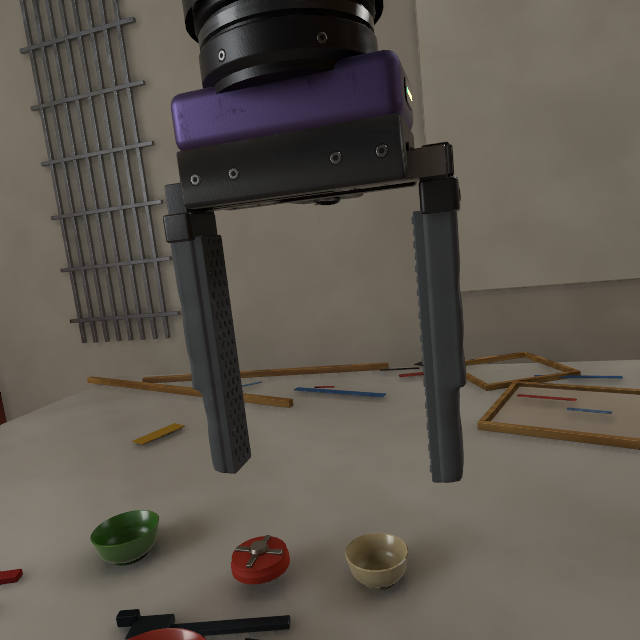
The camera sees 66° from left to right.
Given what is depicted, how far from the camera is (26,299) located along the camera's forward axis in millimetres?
2215

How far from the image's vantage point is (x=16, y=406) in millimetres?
2344

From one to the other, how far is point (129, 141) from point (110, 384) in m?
0.943

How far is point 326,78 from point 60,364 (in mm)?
2390

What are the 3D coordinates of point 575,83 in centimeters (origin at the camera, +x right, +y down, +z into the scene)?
(75.6, -70.0, 146.7)

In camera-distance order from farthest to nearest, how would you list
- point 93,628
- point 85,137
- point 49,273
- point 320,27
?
point 49,273 → point 85,137 → point 93,628 → point 320,27

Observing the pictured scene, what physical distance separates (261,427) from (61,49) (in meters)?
1.767

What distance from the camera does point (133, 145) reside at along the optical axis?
191.0 centimetres

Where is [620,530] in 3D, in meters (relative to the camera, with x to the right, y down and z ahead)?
(0.389, 0.273, 0.642)

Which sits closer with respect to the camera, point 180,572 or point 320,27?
point 320,27

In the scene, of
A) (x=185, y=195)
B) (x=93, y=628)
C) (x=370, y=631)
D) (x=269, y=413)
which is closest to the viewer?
(x=185, y=195)

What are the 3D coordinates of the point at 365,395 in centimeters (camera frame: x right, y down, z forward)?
(11.9, 19.7, 129.5)

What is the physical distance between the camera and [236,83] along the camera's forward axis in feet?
0.523

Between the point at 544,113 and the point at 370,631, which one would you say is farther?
the point at 544,113

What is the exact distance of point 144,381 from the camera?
1717 millimetres

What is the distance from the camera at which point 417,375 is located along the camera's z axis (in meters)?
1.428

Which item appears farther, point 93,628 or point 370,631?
point 93,628

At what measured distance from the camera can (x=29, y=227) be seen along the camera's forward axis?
2.142 meters

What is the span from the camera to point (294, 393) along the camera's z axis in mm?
1408

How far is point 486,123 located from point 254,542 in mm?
1428

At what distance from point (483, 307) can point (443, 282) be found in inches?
62.20

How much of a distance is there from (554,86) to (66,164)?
1822 mm

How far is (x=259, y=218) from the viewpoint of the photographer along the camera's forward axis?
1837mm
